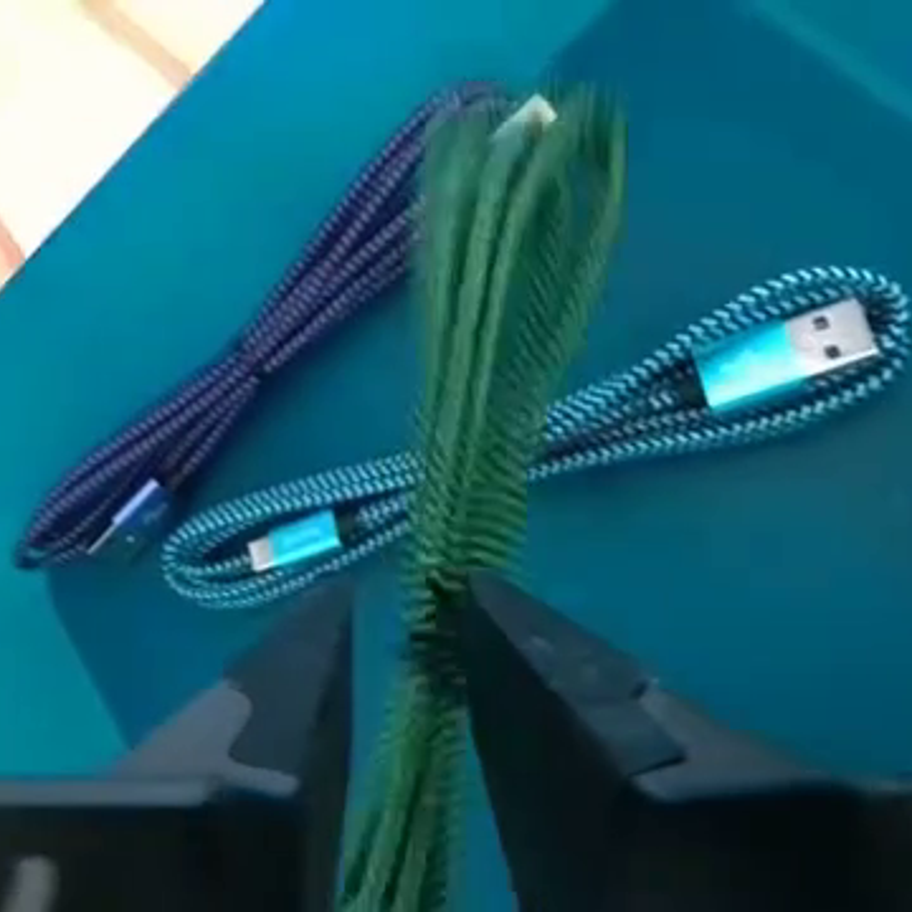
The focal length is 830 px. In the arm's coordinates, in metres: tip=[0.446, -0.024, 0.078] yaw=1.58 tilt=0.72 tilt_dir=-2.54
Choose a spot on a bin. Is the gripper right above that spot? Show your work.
Bin: at (870, 578)
Going straight down, the gripper lands at: (551, 619)
Gap right in the image ~ 0.061 m
Gap up in the image ~ 0.006 m
Image right, in the arm's axes = (cos(yaw), sin(yaw)) = (cos(1.58), sin(1.58)) = (-0.009, 1.000)
Image up, in the arm's axes = (-sin(yaw), cos(yaw)) = (-1.000, -0.009)
Move = gap right * image right + gap up * image up = 0.061 * (-0.009, 1.000) + 0.006 * (-1.000, -0.009) = (-0.007, 0.061) m
New position = tip + move = (0.446, -0.024) + (-0.007, 0.061) = (0.439, 0.037) m
Length of the move = sqrt((-0.007)**2 + 0.061**2) = 0.061 m
Lined up (within 0.02 m)? 0.061 >= 0.02, so no
